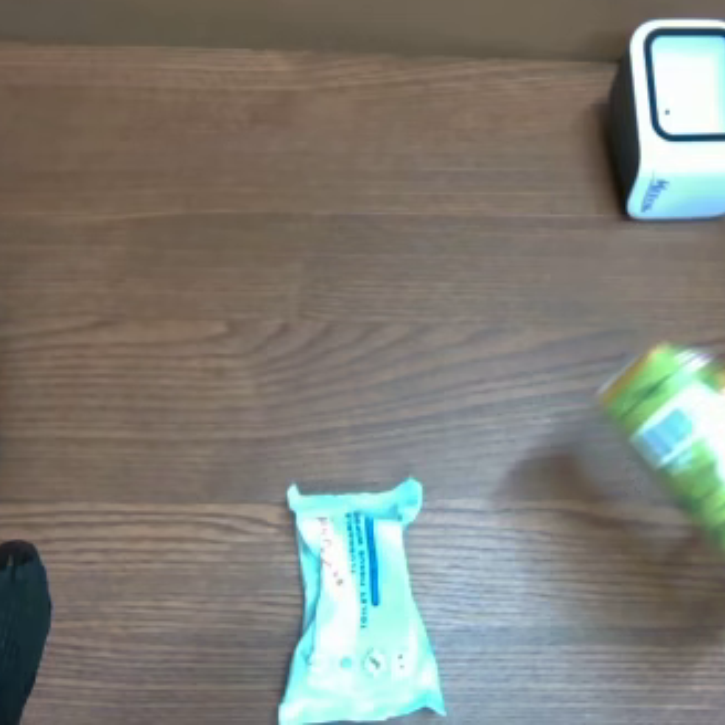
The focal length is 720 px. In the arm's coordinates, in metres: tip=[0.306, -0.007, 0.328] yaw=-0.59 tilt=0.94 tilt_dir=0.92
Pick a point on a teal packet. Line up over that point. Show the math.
Teal packet: pixel (361, 679)
Where the gripper would land: (361, 671)
Error right in the image: about 0.000 m
Error up in the image: about -0.004 m
Image right, in the arm's axes = (cos(yaw), sin(yaw)) = (cos(-0.59), sin(-0.59)) = (0.831, -0.556)
Image up, in the arm's axes = (-sin(yaw), cos(yaw)) = (0.556, 0.831)
Move = error right * image right + error up * image up = 0.000 * (0.831, -0.556) + (-0.004) * (0.556, 0.831) = (-0.002, -0.003) m
Goal = tip + move = (0.306, -0.007) + (-0.002, -0.003) = (0.304, -0.010) m
Length of the move = sqrt((-0.002)^2 + (-0.003)^2) = 0.004 m
Lined up before moving (within 0.02 m)? 0.004 < 0.02, so yes
